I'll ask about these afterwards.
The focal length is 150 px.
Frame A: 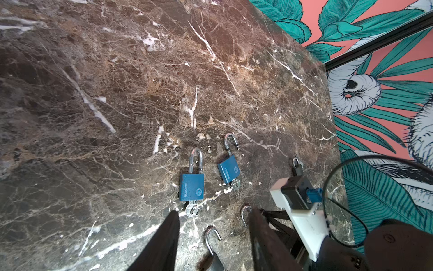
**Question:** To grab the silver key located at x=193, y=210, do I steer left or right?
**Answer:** Looks like left.

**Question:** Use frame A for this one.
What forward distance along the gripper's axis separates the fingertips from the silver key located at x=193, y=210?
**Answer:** It's 0.090 m.

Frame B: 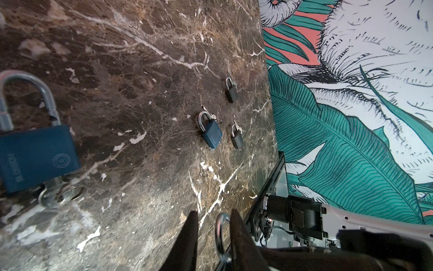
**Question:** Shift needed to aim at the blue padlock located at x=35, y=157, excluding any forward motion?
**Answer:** Just 0.122 m to the left and 0.025 m up.

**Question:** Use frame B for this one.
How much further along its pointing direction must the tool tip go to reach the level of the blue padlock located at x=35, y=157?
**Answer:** Roughly 0.027 m.

